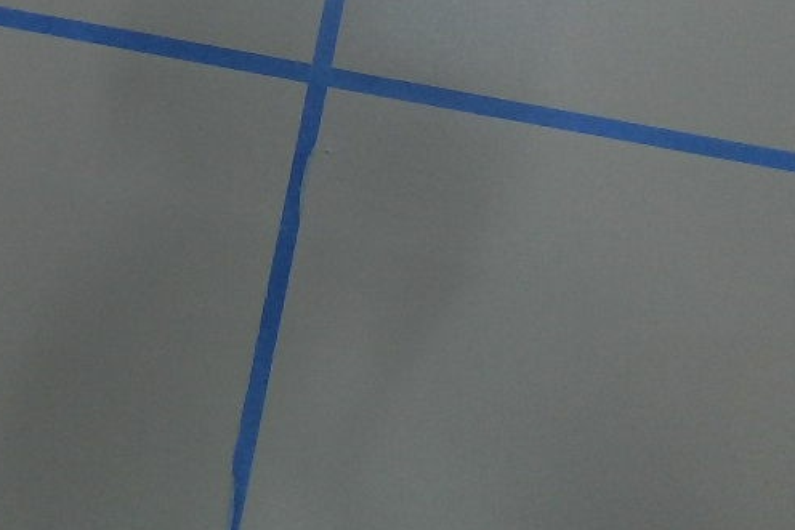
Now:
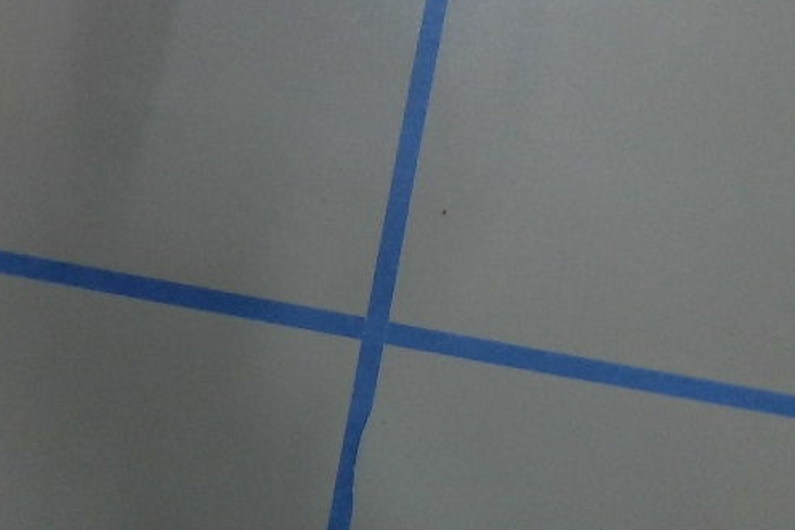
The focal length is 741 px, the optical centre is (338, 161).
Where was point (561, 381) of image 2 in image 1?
[484, 120]
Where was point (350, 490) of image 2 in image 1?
[297, 210]
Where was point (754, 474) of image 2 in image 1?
[658, 202]
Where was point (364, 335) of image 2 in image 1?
[310, 79]
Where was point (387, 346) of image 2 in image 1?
[330, 89]
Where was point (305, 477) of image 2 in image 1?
[258, 199]
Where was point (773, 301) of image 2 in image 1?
[674, 53]
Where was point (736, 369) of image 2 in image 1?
[641, 111]
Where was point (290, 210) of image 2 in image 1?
out of view
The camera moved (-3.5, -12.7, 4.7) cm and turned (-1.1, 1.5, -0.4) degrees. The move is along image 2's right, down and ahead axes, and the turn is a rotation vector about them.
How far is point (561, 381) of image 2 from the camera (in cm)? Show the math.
Same point in image 1: (484, 120)
Lens distortion: small
With the camera's turn undone = (484, 120) rotated by (1.1, -1.5, 0.4) degrees = (464, 107)
Disparity in y = 107 - 381 = -274 px
Pixels from centre = 107 - 161 = -54 px
Depth = (focal length × move down - pixels from centre × move ahead) / disparity = (741 × (-12.7) - (-54) × 4.7) / (-274) = (-9410.7 - (-253.8)) / (-274) = -9156.9 / (-274) = 33.4 cm
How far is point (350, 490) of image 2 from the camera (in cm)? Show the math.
Same point in image 1: (297, 210)
Lens distortion: small
With the camera's turn undone = (297, 210) rotated by (1.1, -1.5, 0.4) degrees = (277, 195)
Disparity in y = 195 - 490 = -295 px
Pixels from centre = 195 - 161 = 34 px
Depth = (focal length × move down - pixels from centre × move ahead) / disparity = (741 × (-12.7) - 34 × 4.7) / (-295) = (-9410.7 - 159.8) / (-295) = -9570.5 / (-295) = 32.4 cm
